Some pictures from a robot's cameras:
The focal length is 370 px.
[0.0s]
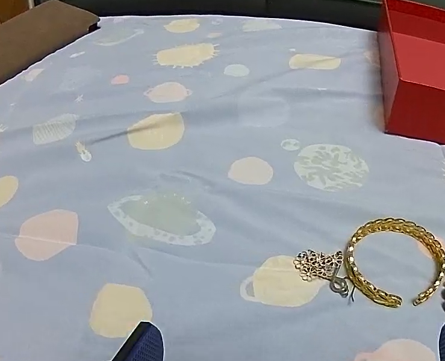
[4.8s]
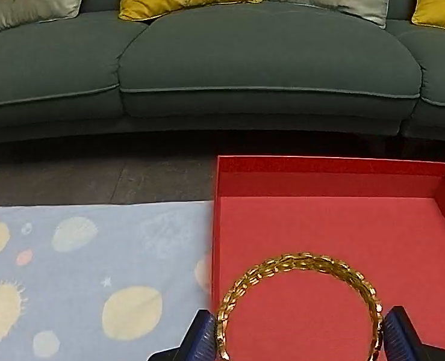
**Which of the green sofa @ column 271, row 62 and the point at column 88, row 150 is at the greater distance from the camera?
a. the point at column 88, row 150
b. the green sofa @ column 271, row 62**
a

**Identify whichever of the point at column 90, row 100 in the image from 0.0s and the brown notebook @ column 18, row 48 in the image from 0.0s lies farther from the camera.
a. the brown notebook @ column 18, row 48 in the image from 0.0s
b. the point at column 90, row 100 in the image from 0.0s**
a

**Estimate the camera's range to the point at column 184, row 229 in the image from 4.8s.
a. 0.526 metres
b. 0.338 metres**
b

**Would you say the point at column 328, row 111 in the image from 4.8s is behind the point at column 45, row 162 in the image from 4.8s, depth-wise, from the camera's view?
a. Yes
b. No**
b

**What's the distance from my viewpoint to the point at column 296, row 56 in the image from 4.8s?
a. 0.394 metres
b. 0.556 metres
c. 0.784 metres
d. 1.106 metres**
c

